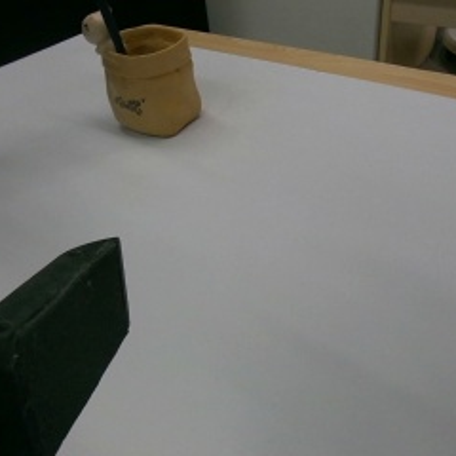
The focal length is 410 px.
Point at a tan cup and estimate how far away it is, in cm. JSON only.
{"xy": [152, 95], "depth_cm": 35.1}
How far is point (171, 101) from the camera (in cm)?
36.0
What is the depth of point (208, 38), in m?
0.616
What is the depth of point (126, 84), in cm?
34.9
